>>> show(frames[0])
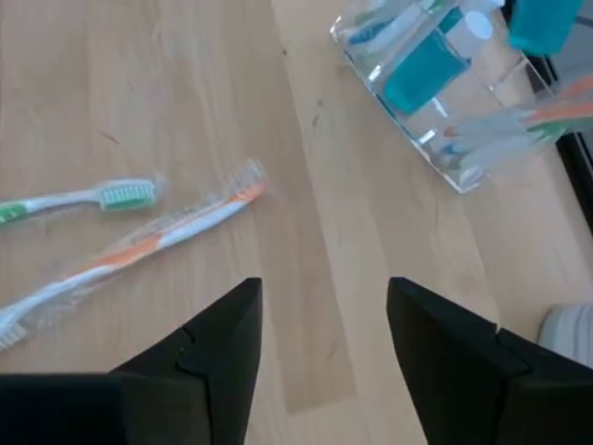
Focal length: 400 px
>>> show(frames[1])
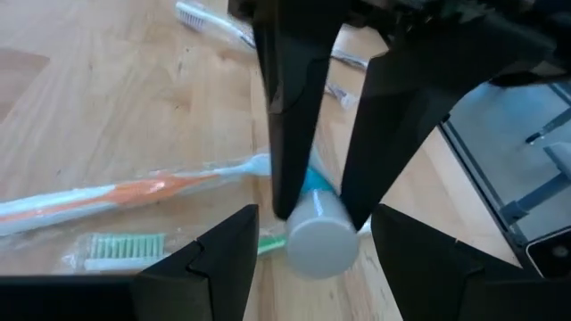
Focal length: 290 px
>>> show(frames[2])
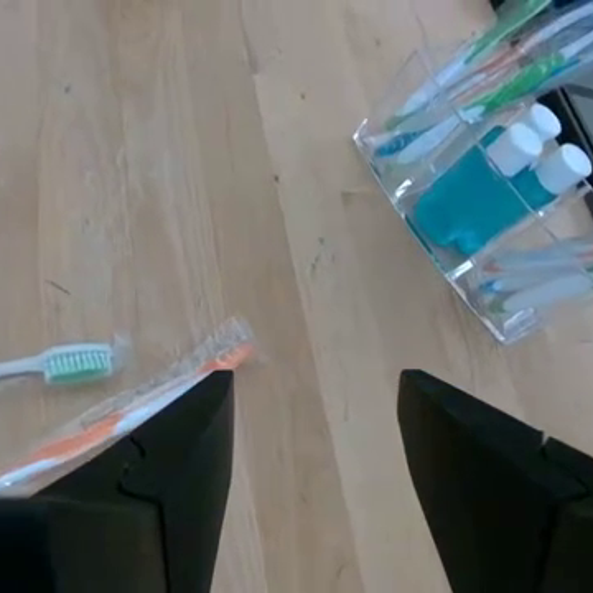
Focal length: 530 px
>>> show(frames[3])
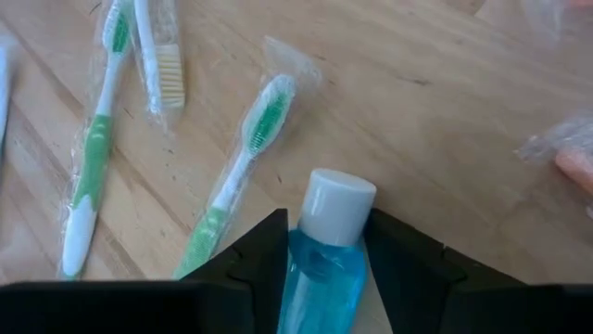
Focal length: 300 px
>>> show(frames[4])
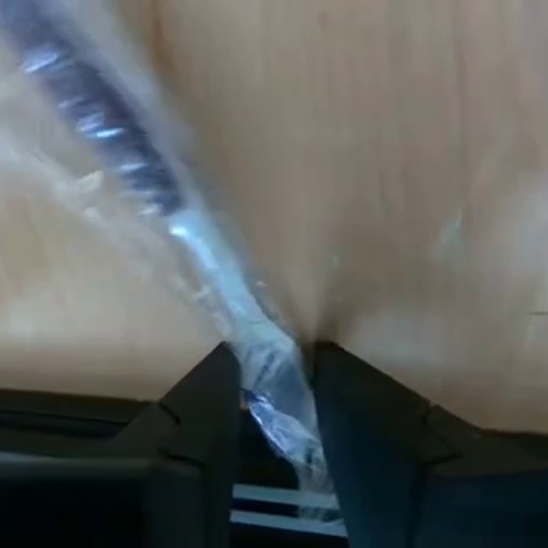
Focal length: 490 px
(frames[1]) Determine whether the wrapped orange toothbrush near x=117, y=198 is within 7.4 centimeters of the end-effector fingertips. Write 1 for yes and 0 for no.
0
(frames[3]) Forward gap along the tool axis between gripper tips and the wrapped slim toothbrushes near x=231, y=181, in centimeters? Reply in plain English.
That'd be 2.5 centimeters.
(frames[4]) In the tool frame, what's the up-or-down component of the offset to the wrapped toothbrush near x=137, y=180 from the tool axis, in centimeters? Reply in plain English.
4.1 centimeters up in the tool frame.
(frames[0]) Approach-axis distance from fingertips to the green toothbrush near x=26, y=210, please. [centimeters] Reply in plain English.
Roughly 9.9 centimeters.
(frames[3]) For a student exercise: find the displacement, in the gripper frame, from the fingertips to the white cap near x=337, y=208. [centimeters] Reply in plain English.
Travel 0.1 centimeters right, 1.3 centimeters up and 1.6 centimeters back.
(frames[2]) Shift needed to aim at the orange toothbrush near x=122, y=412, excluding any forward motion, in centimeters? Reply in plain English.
Slide 7.6 centimeters left and 7.8 centimeters down.
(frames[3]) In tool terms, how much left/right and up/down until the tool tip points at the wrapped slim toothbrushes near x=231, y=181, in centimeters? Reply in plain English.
Move 4.0 centimeters left and 0.4 centimeters up.
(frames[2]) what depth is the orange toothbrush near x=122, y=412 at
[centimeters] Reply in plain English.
About 24.3 centimeters.
